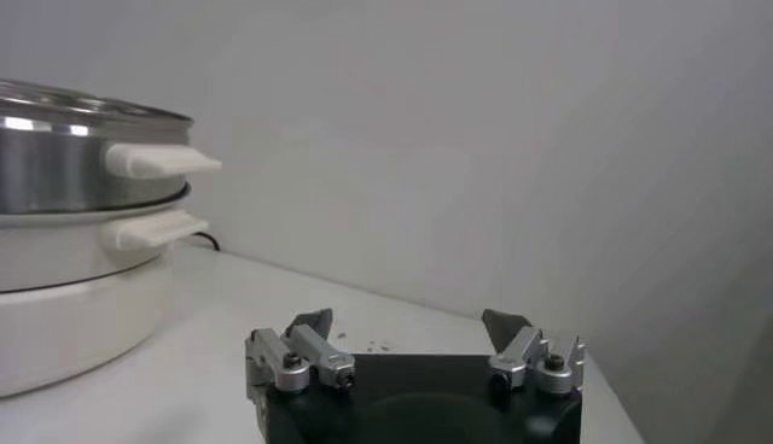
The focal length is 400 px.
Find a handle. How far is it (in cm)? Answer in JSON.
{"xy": [135, 161], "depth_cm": 29.5}
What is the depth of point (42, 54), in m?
0.678
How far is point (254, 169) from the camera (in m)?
0.633
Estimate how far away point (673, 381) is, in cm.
58.4
